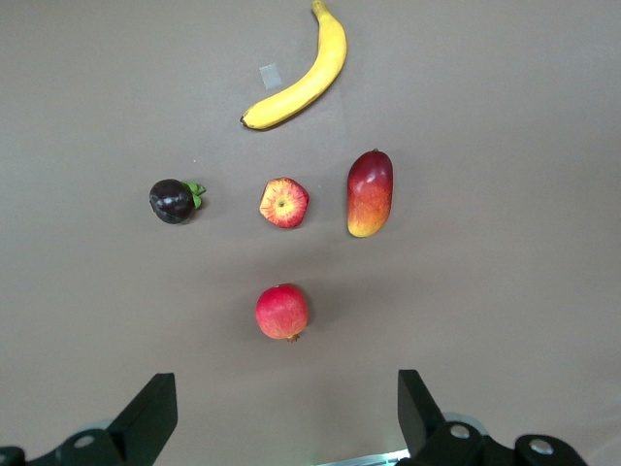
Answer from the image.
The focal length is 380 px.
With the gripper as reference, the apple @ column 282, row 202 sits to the left.
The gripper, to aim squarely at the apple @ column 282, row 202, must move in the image up.
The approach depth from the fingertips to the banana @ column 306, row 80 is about 0.360 m.
